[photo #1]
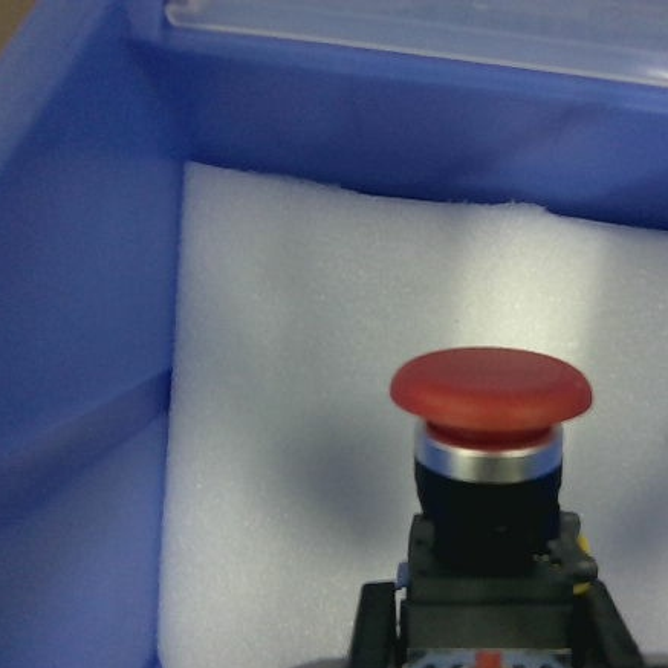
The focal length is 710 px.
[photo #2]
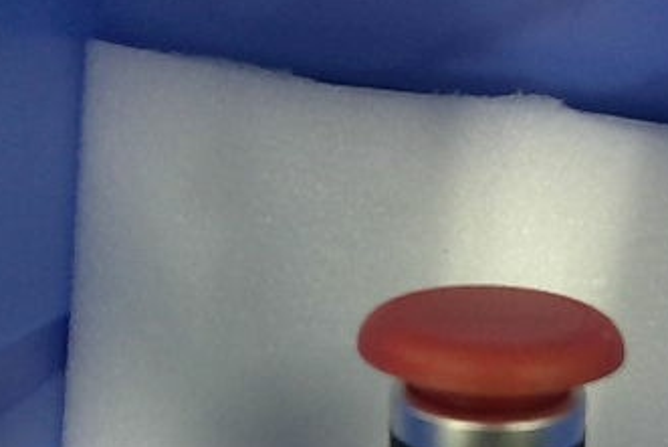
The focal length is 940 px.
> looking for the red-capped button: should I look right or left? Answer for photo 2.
right
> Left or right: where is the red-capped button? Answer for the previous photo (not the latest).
right
